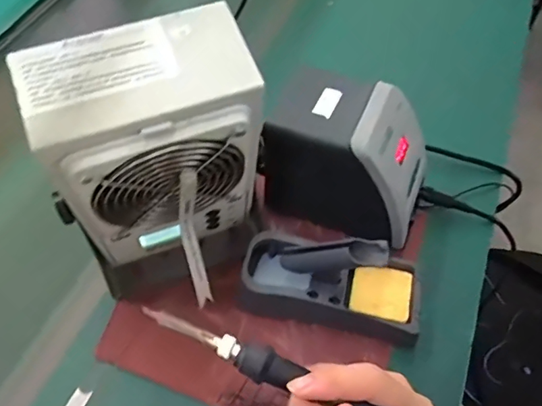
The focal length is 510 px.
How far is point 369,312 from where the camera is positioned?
18.44 inches

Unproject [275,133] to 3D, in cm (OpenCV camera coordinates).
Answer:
(0.4, -6.5, 48.9)

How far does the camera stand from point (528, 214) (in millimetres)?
1611

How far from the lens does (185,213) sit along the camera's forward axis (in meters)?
0.374

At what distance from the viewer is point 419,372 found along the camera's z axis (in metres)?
0.451

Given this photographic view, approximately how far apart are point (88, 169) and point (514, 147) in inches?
61.66

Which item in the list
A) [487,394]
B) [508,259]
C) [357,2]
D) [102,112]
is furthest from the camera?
[357,2]

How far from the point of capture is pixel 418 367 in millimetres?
453

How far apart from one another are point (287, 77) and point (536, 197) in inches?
34.46

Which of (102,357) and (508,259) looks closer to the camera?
(102,357)

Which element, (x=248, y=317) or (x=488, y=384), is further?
(x=488, y=384)

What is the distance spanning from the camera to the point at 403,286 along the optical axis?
47.9 cm

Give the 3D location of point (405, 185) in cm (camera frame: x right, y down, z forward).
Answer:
(13.1, -1.6, 50.2)

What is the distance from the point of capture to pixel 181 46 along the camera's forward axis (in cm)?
34.2

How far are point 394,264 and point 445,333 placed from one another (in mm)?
78

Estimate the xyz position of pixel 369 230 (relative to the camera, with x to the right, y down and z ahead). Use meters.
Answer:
(0.103, 0.030, 0.533)

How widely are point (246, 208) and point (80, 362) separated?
8.37 inches

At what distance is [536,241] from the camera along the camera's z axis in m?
1.630

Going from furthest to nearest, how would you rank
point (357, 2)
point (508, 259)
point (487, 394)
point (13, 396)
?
1. point (357, 2)
2. point (508, 259)
3. point (487, 394)
4. point (13, 396)

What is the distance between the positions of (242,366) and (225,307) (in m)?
0.207

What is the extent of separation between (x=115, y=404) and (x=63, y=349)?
0.079 m

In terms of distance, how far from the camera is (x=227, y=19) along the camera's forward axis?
1.155 ft

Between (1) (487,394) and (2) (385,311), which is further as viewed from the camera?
(1) (487,394)
